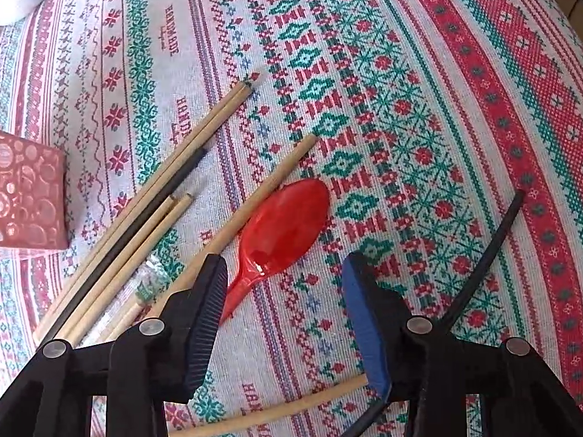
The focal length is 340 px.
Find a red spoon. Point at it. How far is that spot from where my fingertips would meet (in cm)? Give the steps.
Where the fingertips would meet: at (289, 269), depth ~ 12.9 cm
Red spoon: at (279, 224), depth ~ 12.9 cm
Forward = object depth - fingertip depth = 12.9 - 12.9 = 0.0 cm
Right of the fingertips ~ -0.4 cm
Down from the fingertips ~ -1.8 cm
Distance = sqrt(forward**2 + right**2 + down**2) = sqrt(0.0**2 + (-0.4)**2 + (-1.8)**2) = 1.8 cm
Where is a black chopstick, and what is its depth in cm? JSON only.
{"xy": [478, 274], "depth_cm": 10.5}
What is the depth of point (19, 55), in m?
0.249
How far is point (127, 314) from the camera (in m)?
0.148
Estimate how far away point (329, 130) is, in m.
0.136
